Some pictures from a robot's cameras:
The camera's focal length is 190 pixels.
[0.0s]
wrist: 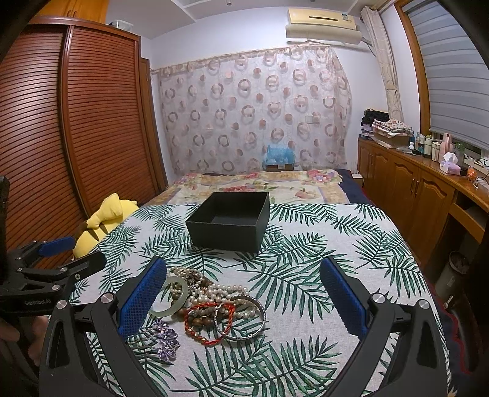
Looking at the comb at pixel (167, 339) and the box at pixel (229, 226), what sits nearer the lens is the comb.
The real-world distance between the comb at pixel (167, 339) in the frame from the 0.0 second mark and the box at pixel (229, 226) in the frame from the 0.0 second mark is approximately 194 mm.
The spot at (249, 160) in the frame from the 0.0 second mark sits 2242 mm from the camera.
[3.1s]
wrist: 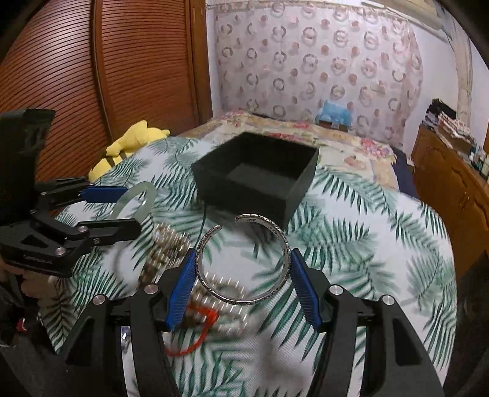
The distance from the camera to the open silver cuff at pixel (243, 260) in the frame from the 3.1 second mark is 190 mm.
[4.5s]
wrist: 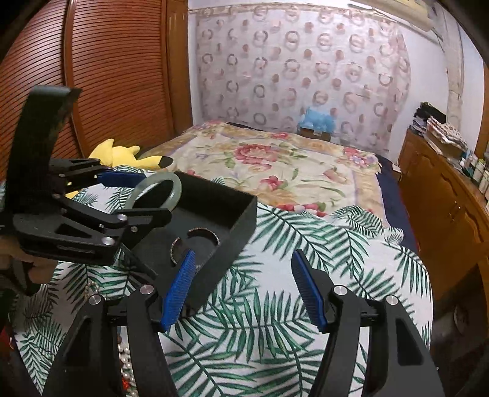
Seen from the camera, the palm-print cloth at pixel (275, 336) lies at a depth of 143 mm.
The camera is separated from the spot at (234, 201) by 219 mm.
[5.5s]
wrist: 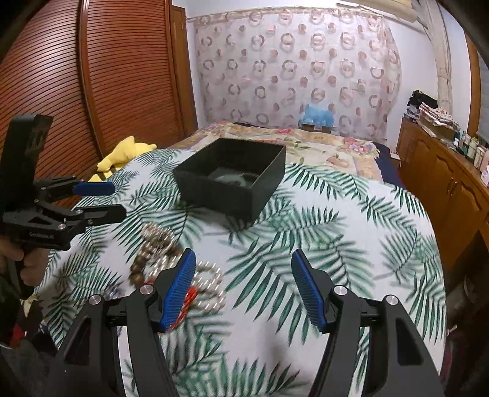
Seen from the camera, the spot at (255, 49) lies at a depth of 1524 mm.
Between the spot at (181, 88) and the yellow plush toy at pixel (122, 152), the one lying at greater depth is the spot at (181, 88).
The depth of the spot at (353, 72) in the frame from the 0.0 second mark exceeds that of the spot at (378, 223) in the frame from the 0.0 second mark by 1179 mm.
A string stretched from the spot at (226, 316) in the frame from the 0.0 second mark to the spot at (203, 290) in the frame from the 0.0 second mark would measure 50 mm.
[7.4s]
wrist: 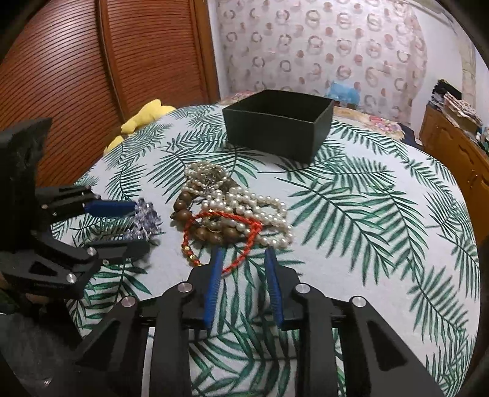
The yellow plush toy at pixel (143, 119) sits 630 mm from the camera.
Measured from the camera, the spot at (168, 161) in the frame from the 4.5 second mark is 761 mm away.
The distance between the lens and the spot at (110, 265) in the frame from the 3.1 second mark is 185 mm.
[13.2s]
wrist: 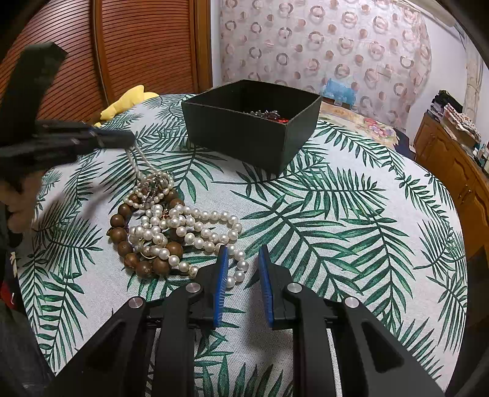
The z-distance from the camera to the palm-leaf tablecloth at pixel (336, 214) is 152 mm.
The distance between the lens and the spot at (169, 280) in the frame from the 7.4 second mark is 139 mm.
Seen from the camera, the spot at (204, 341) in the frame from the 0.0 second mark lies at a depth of 176 mm.
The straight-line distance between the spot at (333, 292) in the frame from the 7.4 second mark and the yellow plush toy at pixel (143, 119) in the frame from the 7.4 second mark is 810 mm.
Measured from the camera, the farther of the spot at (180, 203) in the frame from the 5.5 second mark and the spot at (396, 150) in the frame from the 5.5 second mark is the spot at (396, 150) in the frame from the 5.5 second mark.
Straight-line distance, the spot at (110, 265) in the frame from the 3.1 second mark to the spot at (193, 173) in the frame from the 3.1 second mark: 162 mm.
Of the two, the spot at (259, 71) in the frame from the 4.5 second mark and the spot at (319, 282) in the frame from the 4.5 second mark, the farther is the spot at (259, 71) in the frame from the 4.5 second mark.
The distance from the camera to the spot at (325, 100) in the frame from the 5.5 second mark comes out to 1650 mm.
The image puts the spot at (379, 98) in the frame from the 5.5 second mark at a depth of 1318 mm.
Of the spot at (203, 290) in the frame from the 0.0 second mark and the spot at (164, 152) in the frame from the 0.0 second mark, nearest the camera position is the spot at (203, 290) in the frame from the 0.0 second mark.
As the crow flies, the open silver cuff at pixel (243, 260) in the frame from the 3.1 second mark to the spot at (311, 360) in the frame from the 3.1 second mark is 123 mm.
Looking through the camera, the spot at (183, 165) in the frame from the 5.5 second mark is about 272 mm away.
